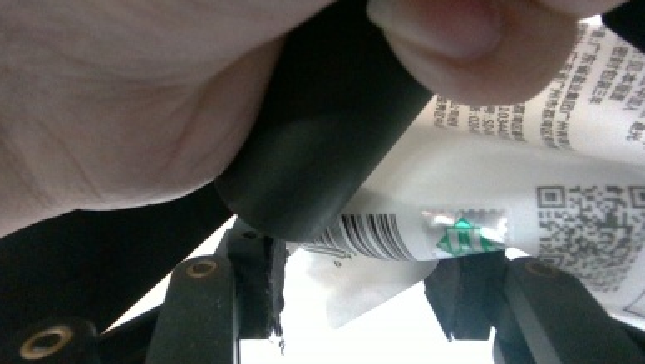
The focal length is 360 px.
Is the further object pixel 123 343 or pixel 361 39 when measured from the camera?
pixel 123 343

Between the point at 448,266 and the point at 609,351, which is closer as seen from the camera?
the point at 609,351

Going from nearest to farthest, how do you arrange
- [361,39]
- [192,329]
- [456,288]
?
[361,39] < [192,329] < [456,288]

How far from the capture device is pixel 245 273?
9.7 cm

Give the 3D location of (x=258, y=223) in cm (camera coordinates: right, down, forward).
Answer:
(-1.4, 0.9, 8.2)

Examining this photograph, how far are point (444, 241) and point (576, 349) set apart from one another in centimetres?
3.3

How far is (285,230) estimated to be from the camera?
3.27 inches

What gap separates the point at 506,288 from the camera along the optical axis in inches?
3.51

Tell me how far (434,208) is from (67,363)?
0.083m

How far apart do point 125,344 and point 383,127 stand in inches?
2.76

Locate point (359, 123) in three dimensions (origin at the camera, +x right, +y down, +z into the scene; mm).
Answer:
(7, -11, 71)

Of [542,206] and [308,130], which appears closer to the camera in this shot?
[308,130]

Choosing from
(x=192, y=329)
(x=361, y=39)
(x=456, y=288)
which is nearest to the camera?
(x=361, y=39)

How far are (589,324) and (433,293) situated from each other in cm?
4.5

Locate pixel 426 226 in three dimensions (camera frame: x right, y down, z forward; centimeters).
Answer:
(2.6, 1.1, 9.2)

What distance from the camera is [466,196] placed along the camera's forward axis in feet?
0.297

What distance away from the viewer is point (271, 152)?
5.8 cm

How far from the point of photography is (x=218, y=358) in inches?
2.52

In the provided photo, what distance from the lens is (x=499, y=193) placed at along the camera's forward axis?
8.8 centimetres

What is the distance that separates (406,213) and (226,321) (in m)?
0.051

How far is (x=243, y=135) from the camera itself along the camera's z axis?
57 mm

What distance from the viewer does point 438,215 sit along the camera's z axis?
92 mm

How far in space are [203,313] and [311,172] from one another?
37 millimetres
